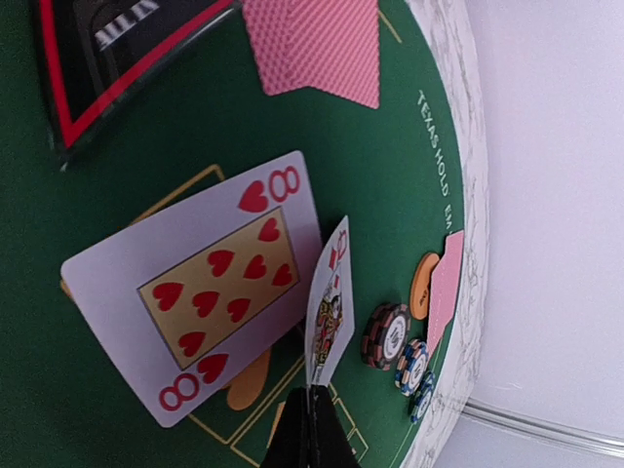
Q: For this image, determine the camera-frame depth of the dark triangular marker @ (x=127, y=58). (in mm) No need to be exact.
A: 62 millimeters
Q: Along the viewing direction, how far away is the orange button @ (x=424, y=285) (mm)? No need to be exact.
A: 222 millimeters
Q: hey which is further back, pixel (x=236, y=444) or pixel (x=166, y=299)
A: pixel (x=236, y=444)
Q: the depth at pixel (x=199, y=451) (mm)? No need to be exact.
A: 100 millimeters
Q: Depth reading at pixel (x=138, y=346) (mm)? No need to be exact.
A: 83 millimeters
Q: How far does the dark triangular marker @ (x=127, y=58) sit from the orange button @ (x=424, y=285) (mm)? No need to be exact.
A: 217 millimeters
